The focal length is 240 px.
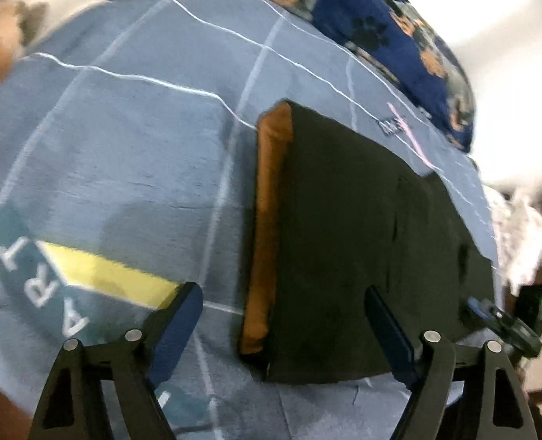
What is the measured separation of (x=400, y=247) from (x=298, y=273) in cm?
11.5

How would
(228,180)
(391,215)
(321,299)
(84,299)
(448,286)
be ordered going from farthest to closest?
(448,286) → (391,215) → (228,180) → (321,299) → (84,299)

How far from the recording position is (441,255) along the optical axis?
236 mm

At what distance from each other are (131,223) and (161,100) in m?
0.08

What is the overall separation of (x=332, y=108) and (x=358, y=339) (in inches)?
8.65

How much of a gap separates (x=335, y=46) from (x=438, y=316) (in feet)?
1.36

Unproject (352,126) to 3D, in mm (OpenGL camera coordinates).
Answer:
(89, 104, -243)

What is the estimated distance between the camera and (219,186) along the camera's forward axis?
0.14 m

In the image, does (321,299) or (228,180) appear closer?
(321,299)

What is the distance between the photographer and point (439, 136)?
1.476 ft

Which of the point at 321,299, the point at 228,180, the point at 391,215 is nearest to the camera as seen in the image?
the point at 321,299

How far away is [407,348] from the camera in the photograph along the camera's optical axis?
2.49 inches

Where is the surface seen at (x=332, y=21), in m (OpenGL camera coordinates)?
(0.095, 0.327, -0.288)

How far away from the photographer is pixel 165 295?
105 millimetres

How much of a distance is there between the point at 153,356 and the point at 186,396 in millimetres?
54

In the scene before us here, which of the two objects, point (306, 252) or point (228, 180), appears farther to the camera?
point (228, 180)

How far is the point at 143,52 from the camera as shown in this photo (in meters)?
0.13

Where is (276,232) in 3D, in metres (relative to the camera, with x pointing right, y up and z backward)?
(0.003, -0.006, -0.118)

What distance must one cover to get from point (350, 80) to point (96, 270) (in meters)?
0.35

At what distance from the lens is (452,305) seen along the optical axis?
0.24 m

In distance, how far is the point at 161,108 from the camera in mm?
130

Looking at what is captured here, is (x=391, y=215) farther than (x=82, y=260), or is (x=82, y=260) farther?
(x=391, y=215)

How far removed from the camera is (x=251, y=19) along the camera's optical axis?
0.720 feet
